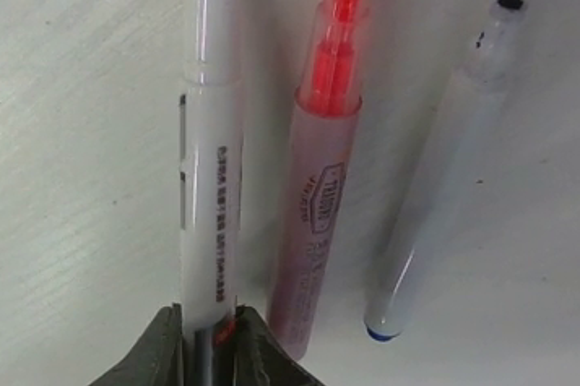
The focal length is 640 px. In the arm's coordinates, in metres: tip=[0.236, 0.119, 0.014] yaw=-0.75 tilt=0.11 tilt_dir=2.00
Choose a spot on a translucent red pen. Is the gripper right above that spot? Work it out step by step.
Translucent red pen: pixel (322, 162)
Going straight down, the gripper lands at: (208, 316)
Offset right in the image: about 0.020 m
Offset up in the image: about 0.052 m
Image right, in the arm's axes = (cos(yaw), sin(yaw)) = (cos(-0.75), sin(-0.75)) = (0.732, -0.682)
Image up, in the arm's axes = (-sin(yaw), cos(yaw)) = (0.682, 0.732)
Move = offset right * image right + offset up * image up = 0.020 * (0.732, -0.682) + 0.052 * (0.682, 0.732) = (0.050, 0.024) m
Target = tip + move = (0.236, 0.119) + (0.050, 0.024) = (0.286, 0.143) m
Distance to move = sqrt(0.050^2 + 0.024^2) = 0.055 m
Lined up (within 0.02 m)? 0.055 >= 0.02, so no
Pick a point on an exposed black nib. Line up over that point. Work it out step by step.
Exposed black nib: pixel (510, 0)
Going straight down, the gripper lands at: (208, 316)
Offset right in the image: about 0.043 m
Offset up in the image: about 0.080 m
Image right, in the arm's axes = (cos(yaw), sin(yaw)) = (cos(-0.75), sin(-0.75)) = (0.732, -0.682)
Image up, in the arm's axes = (-sin(yaw), cos(yaw)) = (0.682, 0.732)
Move = offset right * image right + offset up * image up = 0.043 * (0.732, -0.682) + 0.080 * (0.682, 0.732) = (0.086, 0.029) m
Target = tip + move = (0.236, 0.119) + (0.086, 0.029) = (0.322, 0.148) m
Distance to move = sqrt(0.086^2 + 0.029^2) = 0.091 m
Lined up before the move (within 0.02 m)? 0.091 >= 0.02, so no
